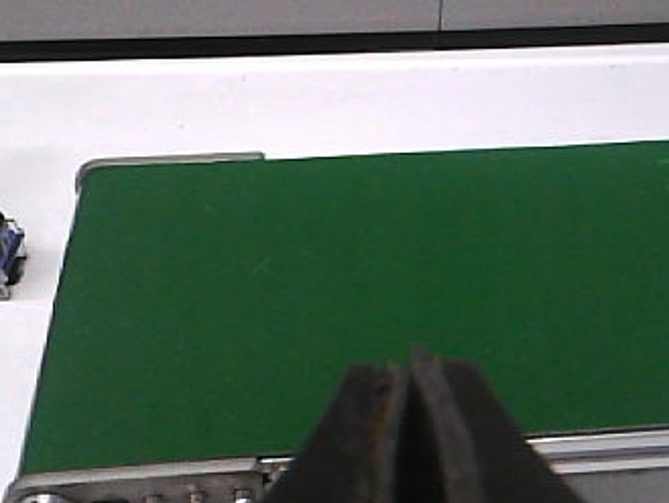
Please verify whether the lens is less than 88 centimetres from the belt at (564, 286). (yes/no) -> Yes
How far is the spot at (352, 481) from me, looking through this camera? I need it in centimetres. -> 9.0 centimetres
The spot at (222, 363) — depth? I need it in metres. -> 0.358 metres
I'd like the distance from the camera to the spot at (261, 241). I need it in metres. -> 0.400 metres
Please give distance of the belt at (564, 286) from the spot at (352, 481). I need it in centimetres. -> 30.1 centimetres
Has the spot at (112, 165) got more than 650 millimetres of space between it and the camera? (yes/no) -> No
